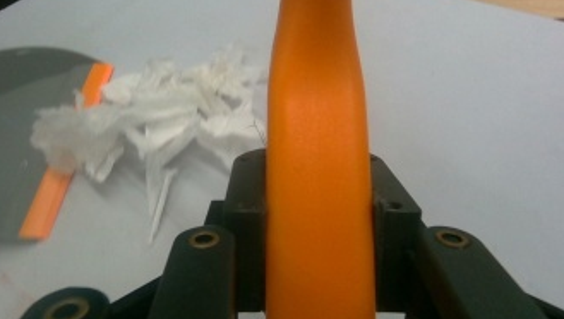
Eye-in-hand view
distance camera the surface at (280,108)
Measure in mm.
The camera is separated from the surface at (280,108) by 88 millimeters.

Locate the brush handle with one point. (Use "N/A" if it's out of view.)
(319,160)

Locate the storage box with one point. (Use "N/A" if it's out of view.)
N/A

